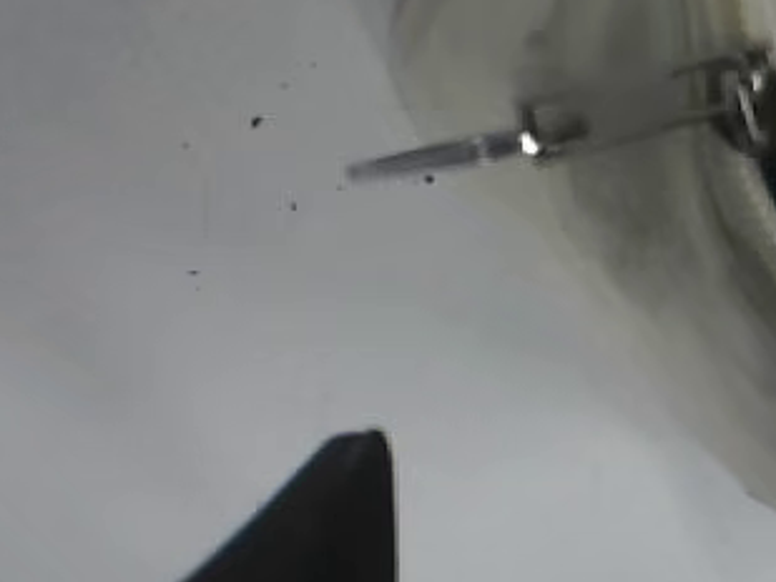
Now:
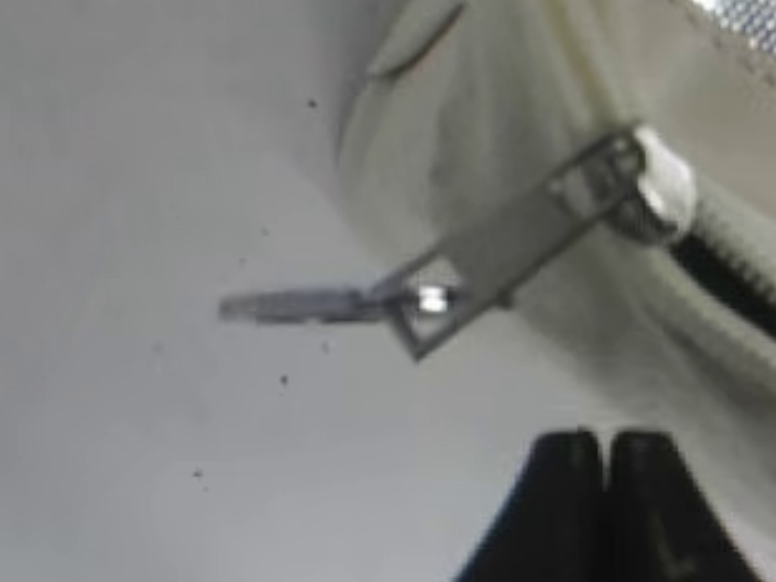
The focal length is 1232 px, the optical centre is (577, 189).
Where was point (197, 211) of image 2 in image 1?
[254, 28]
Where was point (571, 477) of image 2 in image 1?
on the gripper
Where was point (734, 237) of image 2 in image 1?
out of view
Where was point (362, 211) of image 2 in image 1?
[408, 70]
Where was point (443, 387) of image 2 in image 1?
[440, 254]
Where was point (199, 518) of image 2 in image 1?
[187, 314]
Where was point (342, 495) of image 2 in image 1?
[324, 329]
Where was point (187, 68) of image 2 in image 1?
out of view
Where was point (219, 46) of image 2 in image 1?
out of view
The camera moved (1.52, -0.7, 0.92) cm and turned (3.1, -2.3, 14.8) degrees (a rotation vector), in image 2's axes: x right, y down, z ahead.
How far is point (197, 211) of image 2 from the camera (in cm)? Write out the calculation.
In image 1: (254, 28)
Lens distortion: small
Without the rotation = (254, 28) rotated by (-3.1, 2.3, -14.8) degrees = (286, 176)
Parallax in x = 286 - 197 = 89 px
Pixels from centre = 286 - 577 = -291 px
Depth = (focal length × move right - pixels from centre × move ahead) / parallax = (1232 × 1.52 - (-291) × 0.92) / 89 = (1872.64 - (-267.72)) / 89 = 2140.36 / 89 = 24.0 cm
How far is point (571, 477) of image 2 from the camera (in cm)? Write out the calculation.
In image 1: it moves with the camera, so can't triangulate
Depth ≈ 10.5 cm
